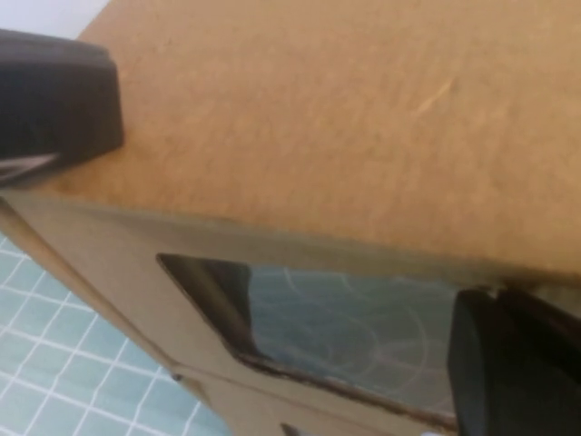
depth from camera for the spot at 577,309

The camera is 9.8 centimeters from the spot at 577,309.

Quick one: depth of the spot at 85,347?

It's roughly 50.6 centimeters from the lens.

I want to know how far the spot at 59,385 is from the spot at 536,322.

Approximately 48.0 centimeters.

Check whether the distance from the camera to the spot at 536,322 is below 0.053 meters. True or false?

false

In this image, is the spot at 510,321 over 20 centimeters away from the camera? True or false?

false

